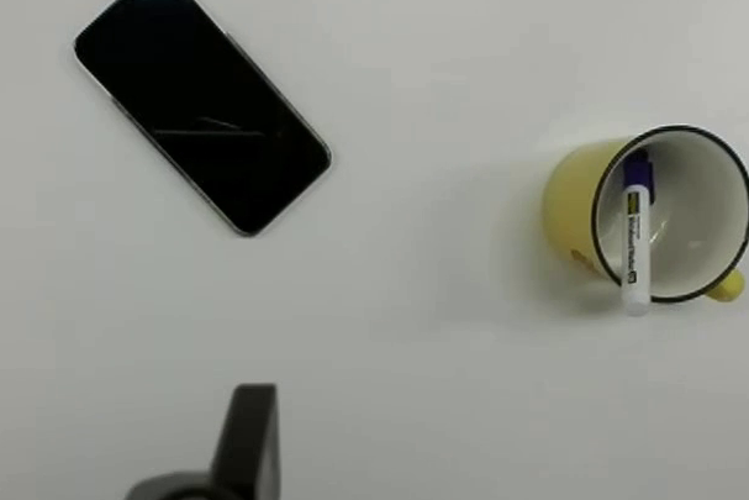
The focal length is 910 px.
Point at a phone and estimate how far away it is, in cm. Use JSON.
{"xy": [157, 52], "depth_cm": 51.4}
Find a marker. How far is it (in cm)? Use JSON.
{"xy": [644, 182], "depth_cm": 53.1}
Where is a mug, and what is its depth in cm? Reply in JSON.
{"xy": [705, 206], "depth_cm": 52.9}
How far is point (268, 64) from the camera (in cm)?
52.6
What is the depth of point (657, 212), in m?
0.57
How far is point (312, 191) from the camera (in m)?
0.54
